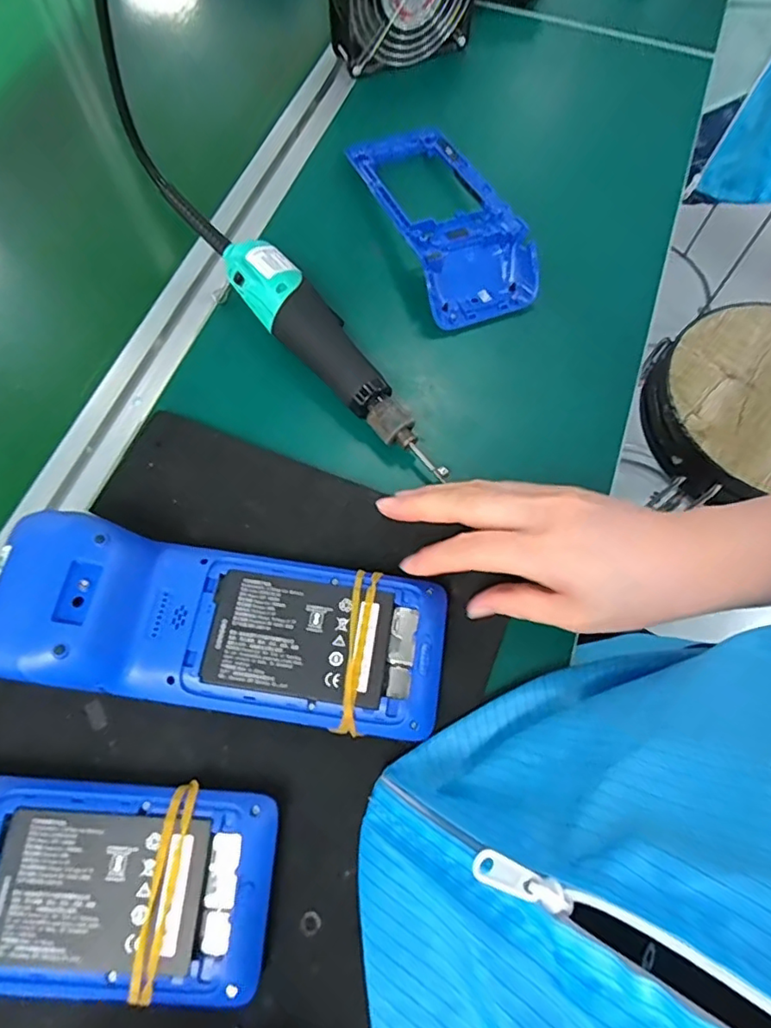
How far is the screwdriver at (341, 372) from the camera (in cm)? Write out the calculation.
Edge pixels: (241, 242), (441, 482)
Real size parallel to the image plane ~ 20.2 cm
Apparent size = sqrt((441 - 241)**2 + (482 - 242)**2) = 312 px
Focal length ~ 570 px
Depth = focal length * real size / apparent size = 570 * 20.2 / 312 = 36.9 cm
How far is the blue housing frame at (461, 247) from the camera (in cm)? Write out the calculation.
Edge pixels: (406, 132), (505, 317)
Real size parallel to the image plane ~ 15.8 cm
Apparent size = sqrt((505 - 406)**2 + (317 - 132)**2) = 210 px
Depth = focal length * real size / apparent size = 570 * 15.8 / 210 = 42.9 cm
